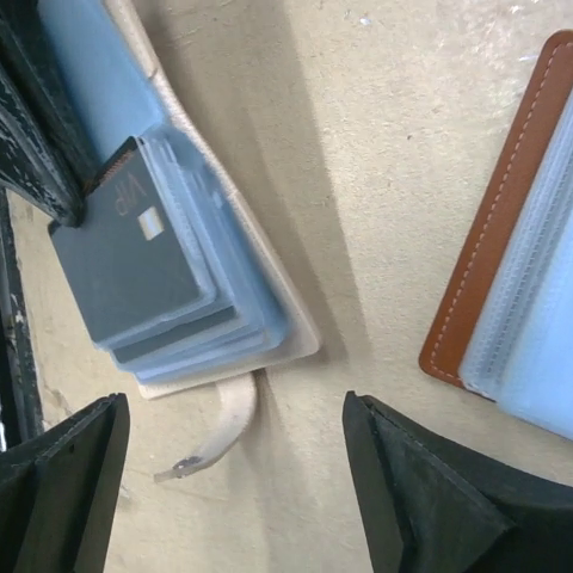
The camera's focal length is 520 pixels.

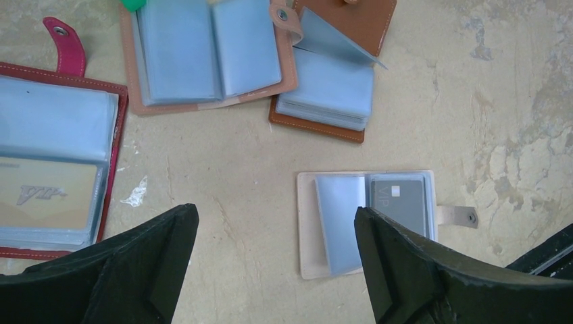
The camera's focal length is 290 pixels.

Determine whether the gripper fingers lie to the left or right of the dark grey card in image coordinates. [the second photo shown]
Left
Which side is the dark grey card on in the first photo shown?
Left
